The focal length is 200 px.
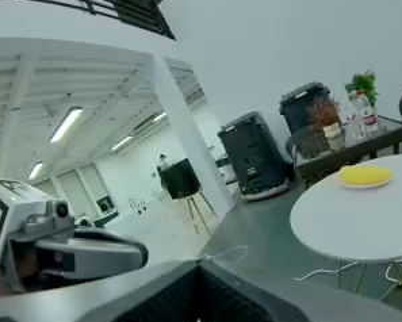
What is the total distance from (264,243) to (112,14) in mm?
3494

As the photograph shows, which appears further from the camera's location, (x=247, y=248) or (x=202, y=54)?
(x=202, y=54)

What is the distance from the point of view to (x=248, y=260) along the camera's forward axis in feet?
5.063

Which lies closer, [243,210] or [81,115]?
[243,210]

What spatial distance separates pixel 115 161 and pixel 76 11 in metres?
4.882

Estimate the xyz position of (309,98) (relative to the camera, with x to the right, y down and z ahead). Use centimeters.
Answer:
(118.1, -69.2, 203.6)

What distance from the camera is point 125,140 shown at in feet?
19.165

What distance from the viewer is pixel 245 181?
106.48 inches

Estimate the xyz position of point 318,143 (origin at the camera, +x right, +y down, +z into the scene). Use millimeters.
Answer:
(798, -126, 1274)

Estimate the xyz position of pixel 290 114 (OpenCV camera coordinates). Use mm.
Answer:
(1037, -547, 2240)

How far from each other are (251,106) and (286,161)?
984mm

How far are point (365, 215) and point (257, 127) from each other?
2.161 meters

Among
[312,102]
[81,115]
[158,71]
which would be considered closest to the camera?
[312,102]

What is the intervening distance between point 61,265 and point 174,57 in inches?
134.46

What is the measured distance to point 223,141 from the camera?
2.739m

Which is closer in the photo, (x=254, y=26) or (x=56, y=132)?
(x=254, y=26)

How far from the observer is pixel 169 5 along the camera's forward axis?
128.42 inches

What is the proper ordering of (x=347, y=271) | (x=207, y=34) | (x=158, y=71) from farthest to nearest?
1. (x=207, y=34)
2. (x=158, y=71)
3. (x=347, y=271)

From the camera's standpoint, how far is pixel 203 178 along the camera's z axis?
9.311 feet

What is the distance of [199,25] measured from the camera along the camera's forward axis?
3064mm

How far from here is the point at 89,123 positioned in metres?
4.241

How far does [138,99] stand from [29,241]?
14.779 feet

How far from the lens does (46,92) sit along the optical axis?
2.397 m
